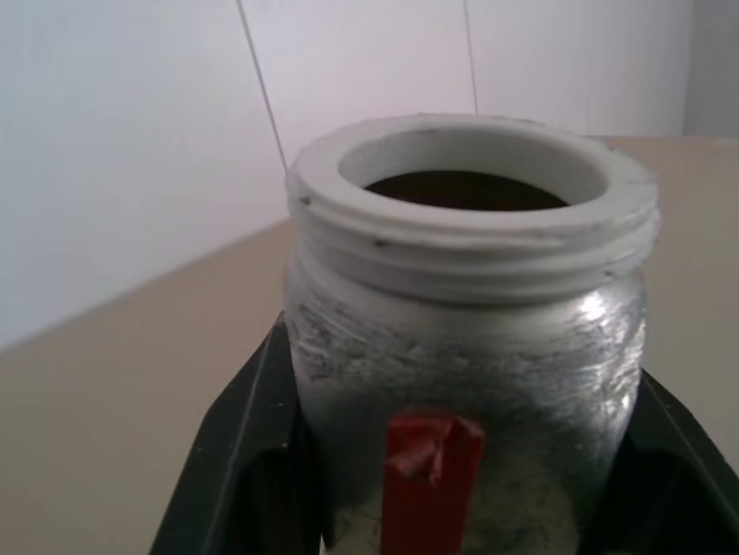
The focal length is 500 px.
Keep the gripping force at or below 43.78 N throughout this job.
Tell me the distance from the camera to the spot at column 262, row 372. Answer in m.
0.069m
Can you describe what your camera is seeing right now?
A worn silver container with a white threaded neck and a strip of red on its side sits between black gripper fingers, with a tan surface and pale panels behind it.
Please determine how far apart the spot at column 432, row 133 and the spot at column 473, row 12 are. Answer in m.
0.902m
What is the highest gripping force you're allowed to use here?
The highest gripping force allowed is 43.78 N.
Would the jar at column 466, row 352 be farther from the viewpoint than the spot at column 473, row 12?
nope
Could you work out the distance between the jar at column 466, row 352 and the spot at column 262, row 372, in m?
0.031m
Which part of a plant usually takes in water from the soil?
The roots
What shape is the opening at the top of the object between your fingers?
Round, like a circle
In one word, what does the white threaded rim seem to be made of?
Plastic
